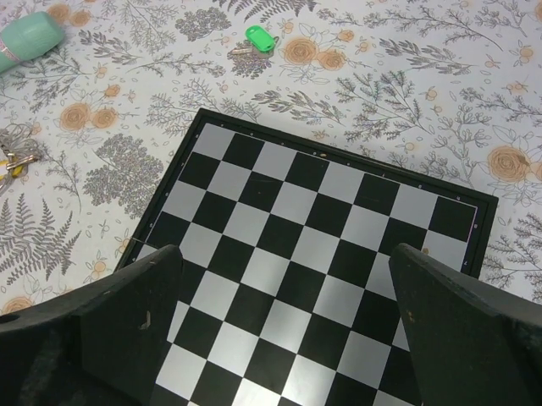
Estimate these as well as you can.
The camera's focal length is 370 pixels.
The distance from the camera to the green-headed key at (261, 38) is 44.8 cm.
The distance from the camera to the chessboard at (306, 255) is 33.6 cm.
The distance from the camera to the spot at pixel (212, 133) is 39.7 cm.
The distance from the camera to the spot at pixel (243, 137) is 38.9 cm.
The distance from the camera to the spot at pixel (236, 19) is 47.2 cm.
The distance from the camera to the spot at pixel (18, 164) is 44.3 cm.
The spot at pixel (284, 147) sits 37.7 cm from the camera.
